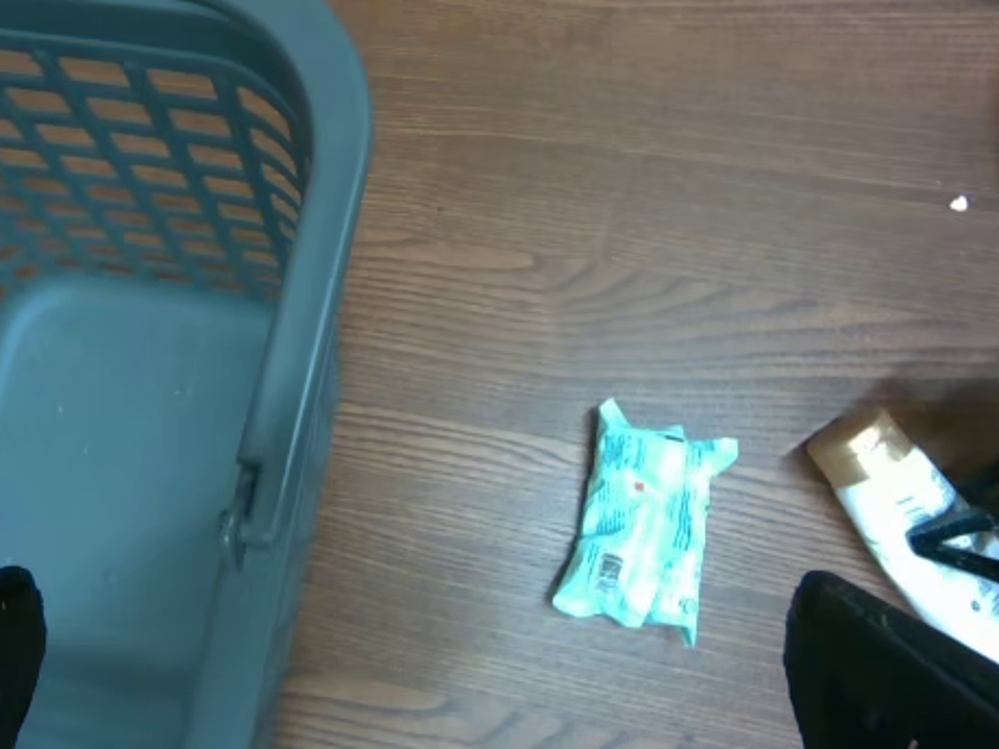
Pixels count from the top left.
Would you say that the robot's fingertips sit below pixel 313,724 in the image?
No
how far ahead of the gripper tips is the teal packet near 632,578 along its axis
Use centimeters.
23.3 cm
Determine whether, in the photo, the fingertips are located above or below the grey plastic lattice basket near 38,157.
Below
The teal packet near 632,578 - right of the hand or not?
Yes
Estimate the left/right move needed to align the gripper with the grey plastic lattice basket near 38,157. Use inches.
6.7 in left
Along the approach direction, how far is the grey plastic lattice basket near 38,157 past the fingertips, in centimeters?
26.3 cm
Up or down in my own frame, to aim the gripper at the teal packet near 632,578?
Down
